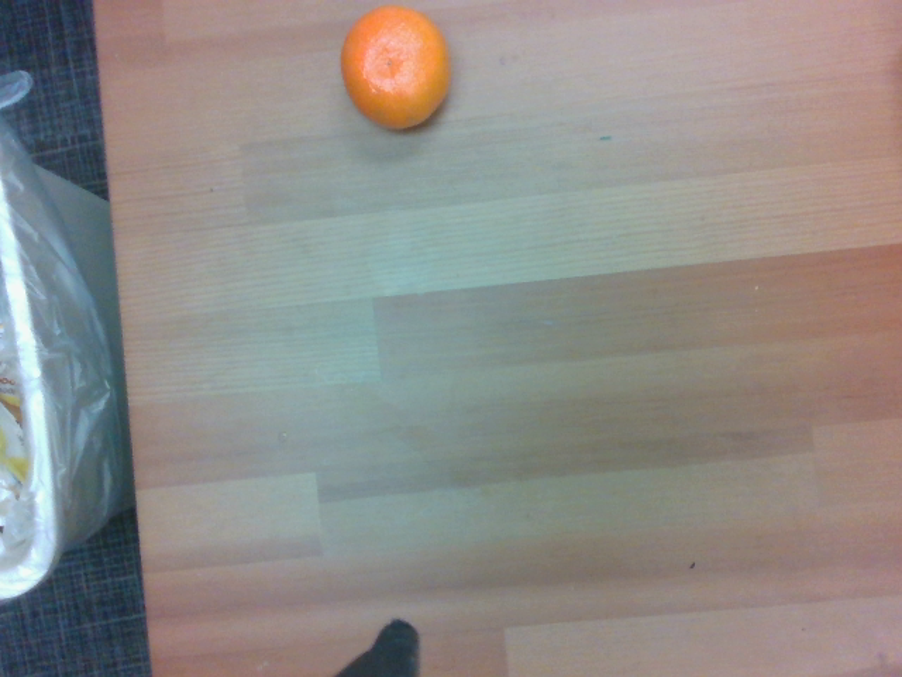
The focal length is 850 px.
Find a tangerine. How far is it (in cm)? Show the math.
Pixel: (396, 64)
Edge pixels: (341, 67), (448, 67)
Size in pixels = 448 - 341 = 107 px
Physical size ≈ 5.2 cm
Depth = focal length × physical size / size in pixels = 850 × 5.2 / 107 = 41.3 cm
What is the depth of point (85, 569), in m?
1.054
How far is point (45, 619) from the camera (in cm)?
105.3
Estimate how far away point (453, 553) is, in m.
0.431
